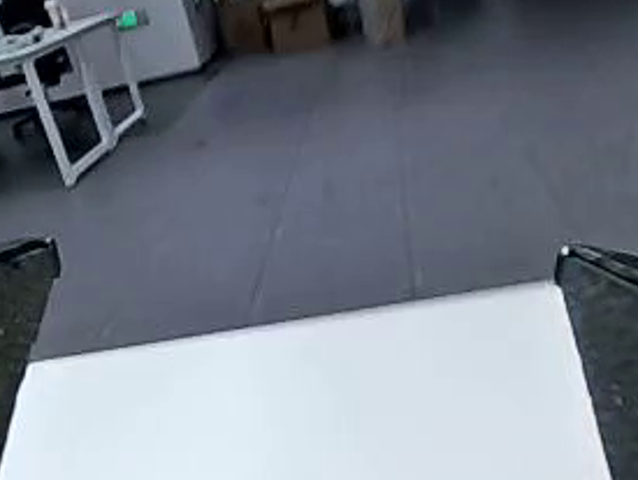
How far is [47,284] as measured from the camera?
0.341 ft

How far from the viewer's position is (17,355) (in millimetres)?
91

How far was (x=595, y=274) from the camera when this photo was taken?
0.299ft

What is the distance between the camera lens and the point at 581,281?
95mm
